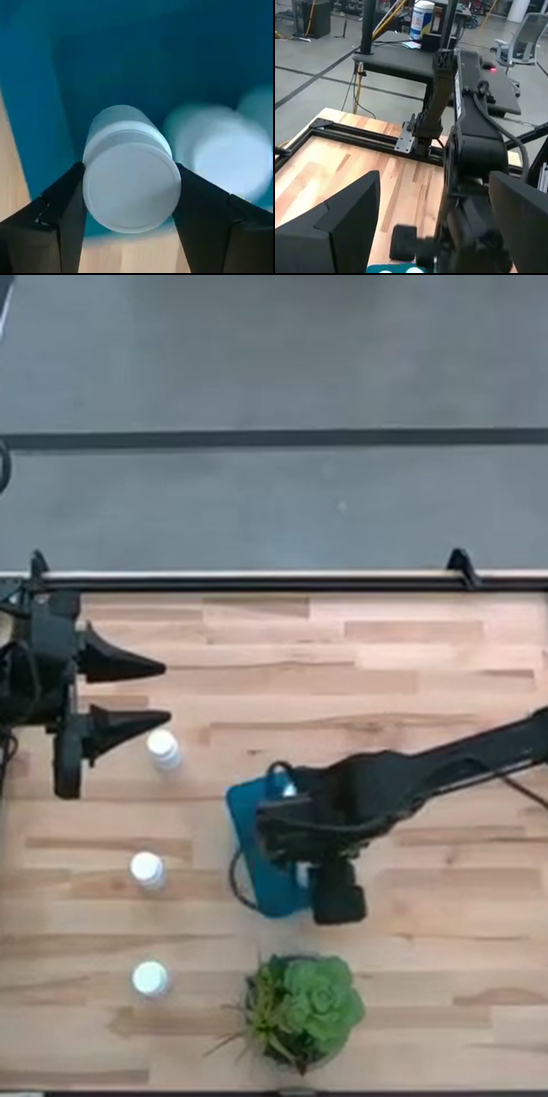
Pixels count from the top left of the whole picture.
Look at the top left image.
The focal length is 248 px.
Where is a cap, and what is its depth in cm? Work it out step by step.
Pixel: (95, 164)
Edge pixels: (131, 142), (131, 233)
Size in pixels = 233 - 142 = 91 px
Actual size ~ 3.4 cm
Distance = focal length * actual size / size in pixels = 248 * 3.4 / 91 = 9.3 cm
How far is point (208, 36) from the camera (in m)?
0.166
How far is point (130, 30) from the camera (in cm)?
16.8
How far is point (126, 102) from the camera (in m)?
0.176
